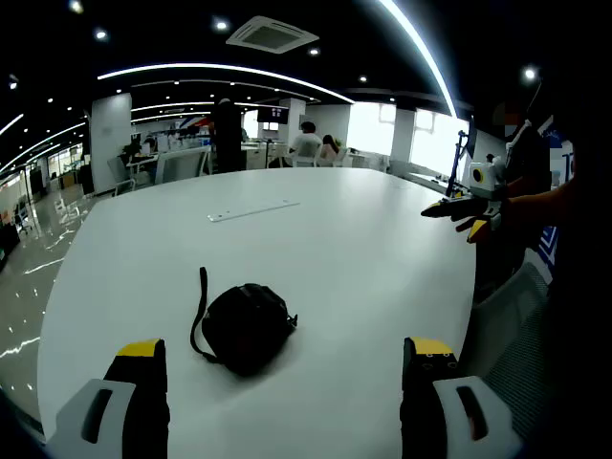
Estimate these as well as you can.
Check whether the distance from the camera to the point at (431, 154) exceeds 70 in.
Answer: yes
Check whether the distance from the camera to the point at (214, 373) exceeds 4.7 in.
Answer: yes
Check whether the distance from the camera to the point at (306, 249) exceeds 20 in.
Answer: no
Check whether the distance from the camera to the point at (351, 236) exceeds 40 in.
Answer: no
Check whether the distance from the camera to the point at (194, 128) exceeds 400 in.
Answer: no
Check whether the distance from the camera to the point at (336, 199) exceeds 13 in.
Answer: yes
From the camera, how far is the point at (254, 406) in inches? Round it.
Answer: 6 in.
